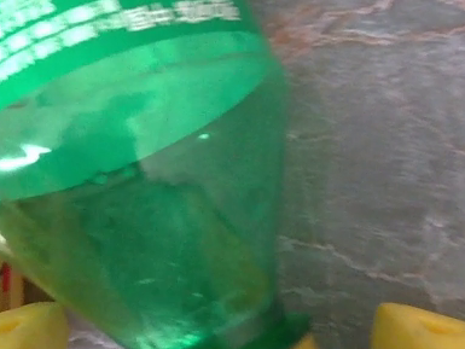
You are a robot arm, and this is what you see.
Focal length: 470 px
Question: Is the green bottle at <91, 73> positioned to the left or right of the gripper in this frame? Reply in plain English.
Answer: To center on the green bottle at <91, 73>, the arm must translate left.

